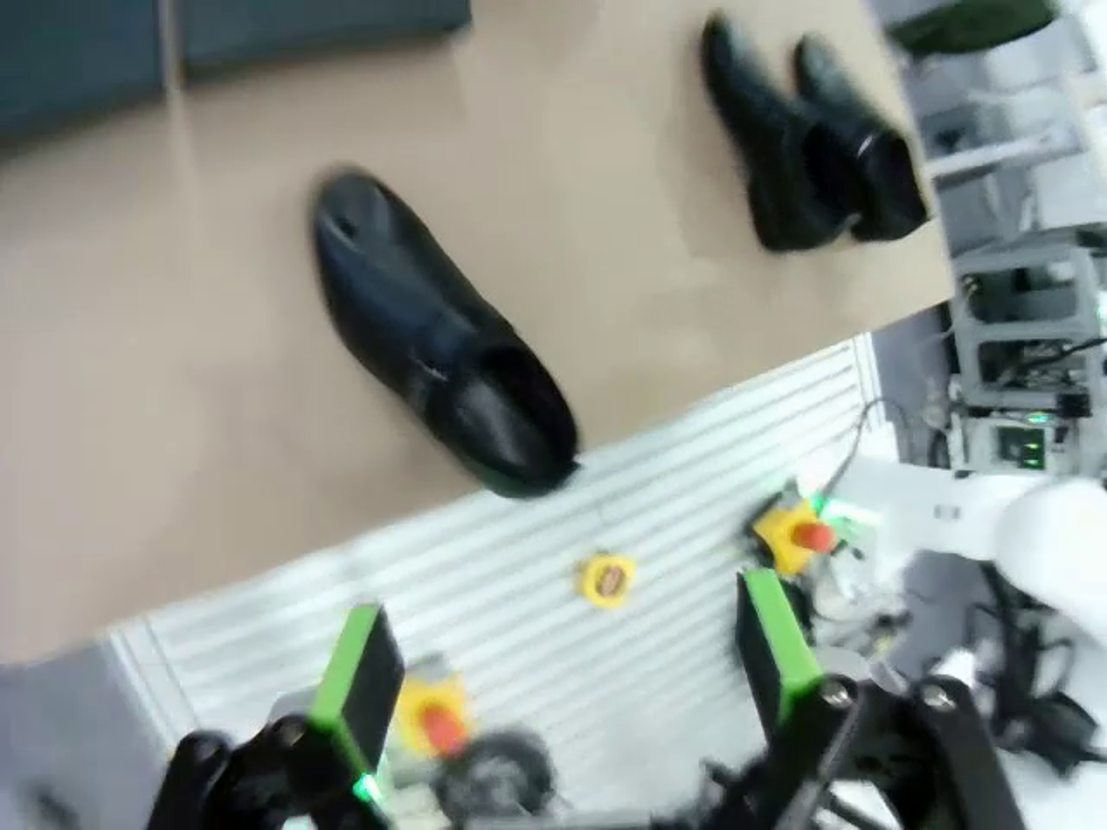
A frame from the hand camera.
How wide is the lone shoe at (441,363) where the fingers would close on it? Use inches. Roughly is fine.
3 inches
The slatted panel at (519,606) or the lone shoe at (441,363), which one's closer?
the lone shoe
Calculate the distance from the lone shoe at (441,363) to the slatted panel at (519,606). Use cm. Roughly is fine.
36 centimeters
